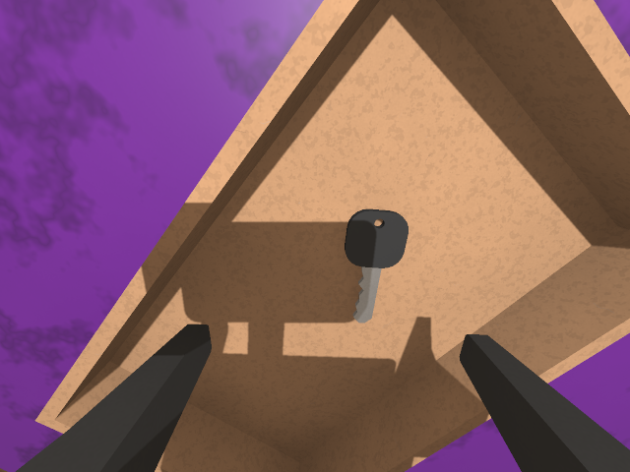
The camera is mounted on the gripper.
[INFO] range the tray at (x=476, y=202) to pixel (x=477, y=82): 4 cm
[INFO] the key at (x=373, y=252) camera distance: 10 cm
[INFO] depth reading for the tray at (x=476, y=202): 10 cm
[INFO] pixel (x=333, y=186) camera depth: 10 cm
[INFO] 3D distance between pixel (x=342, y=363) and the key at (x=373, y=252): 6 cm
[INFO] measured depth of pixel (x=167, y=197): 10 cm
